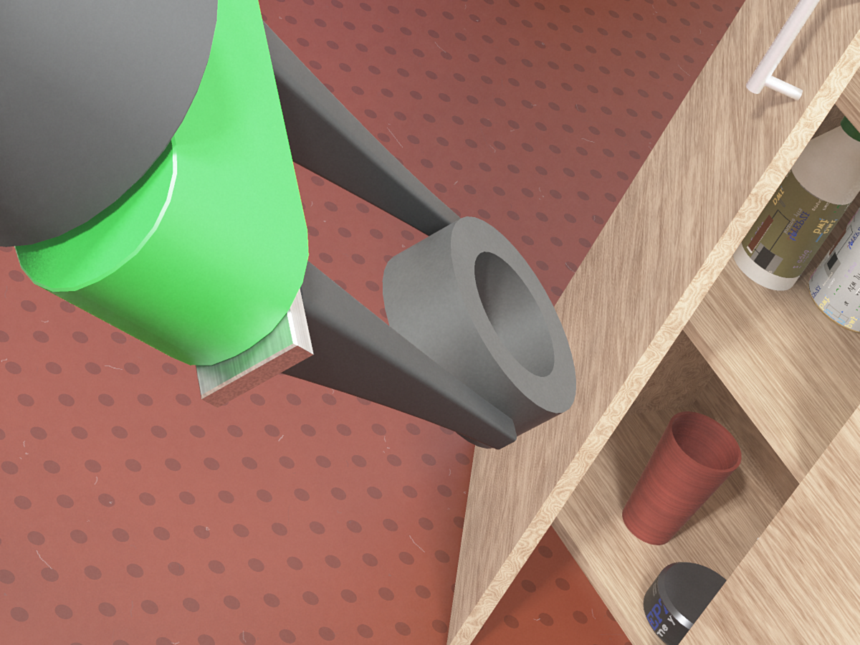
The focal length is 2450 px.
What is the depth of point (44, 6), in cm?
40.1
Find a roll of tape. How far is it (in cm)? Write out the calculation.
Pixel: (464, 330)
Opposite edges: (408, 248), (576, 392)
Size in the image = √((576 − 408)² + (392 − 248)²) = 221 px
True size ≈ 5.2 cm
Depth = focal length × true size / size in the image = 2450 × 5.2 / 221 = 57.6 cm
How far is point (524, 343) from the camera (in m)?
0.574
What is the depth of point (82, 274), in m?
0.434
